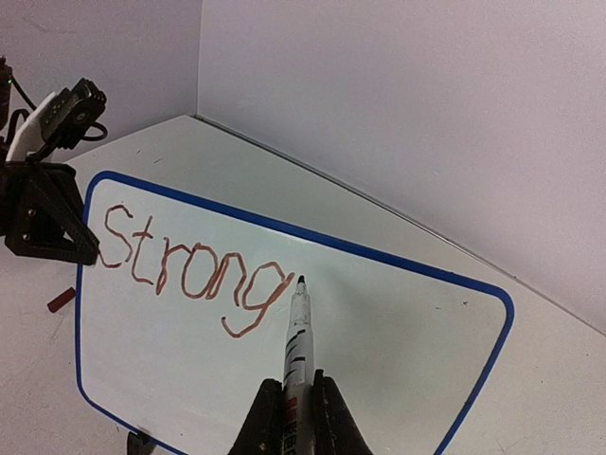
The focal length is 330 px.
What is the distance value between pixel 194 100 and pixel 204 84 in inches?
2.39

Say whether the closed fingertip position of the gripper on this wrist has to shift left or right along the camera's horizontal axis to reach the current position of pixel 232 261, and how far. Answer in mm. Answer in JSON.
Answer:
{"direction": "left", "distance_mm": 38}

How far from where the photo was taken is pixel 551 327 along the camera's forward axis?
0.406m

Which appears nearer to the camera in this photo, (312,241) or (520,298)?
(312,241)

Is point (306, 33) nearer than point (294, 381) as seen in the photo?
No

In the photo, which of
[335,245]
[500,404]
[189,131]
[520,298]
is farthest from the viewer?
[189,131]

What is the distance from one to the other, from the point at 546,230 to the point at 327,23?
53.1cm

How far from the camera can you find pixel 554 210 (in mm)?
421

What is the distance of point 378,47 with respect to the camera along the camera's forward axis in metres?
0.483

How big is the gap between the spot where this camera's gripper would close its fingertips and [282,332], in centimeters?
9.3

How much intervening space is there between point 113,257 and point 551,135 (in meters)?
0.569

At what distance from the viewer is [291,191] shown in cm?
57.8

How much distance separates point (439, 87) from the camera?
45.7 centimetres

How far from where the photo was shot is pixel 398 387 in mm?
180

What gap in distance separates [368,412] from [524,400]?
0.958ft

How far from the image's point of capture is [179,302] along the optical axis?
195 mm

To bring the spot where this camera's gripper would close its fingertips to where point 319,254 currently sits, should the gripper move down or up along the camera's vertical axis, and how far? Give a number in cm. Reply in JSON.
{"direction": "up", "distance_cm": 3.7}

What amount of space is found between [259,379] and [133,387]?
10.7 centimetres

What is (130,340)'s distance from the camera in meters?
0.206

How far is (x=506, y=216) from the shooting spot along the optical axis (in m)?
0.482

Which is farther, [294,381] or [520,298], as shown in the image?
[520,298]

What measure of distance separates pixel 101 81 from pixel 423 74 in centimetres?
61.8

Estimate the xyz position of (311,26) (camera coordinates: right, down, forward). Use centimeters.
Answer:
(3.1, -37.8, 52.9)

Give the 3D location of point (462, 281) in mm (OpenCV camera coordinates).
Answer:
(95, 30, 167)

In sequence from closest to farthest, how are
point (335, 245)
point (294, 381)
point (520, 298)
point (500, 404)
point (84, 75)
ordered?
point (294, 381) → point (335, 245) → point (500, 404) → point (520, 298) → point (84, 75)

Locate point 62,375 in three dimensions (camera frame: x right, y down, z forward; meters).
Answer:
(-0.242, 0.153, 0.257)

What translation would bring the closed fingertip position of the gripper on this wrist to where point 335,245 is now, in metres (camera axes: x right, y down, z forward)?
(0.020, -0.042, 0.082)
